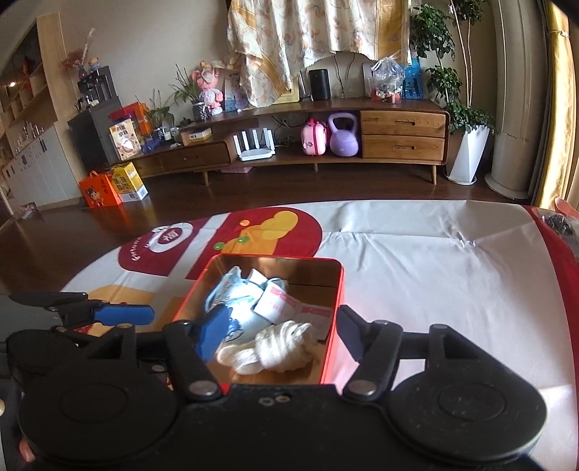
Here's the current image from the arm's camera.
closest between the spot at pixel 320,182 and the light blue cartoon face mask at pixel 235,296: the light blue cartoon face mask at pixel 235,296
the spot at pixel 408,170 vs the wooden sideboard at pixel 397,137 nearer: the wooden sideboard at pixel 397,137
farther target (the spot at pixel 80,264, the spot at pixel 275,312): the spot at pixel 80,264
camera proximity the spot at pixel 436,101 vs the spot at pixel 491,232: the spot at pixel 491,232
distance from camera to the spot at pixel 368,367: 0.07 metres
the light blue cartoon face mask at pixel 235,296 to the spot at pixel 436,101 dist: 1.74 metres
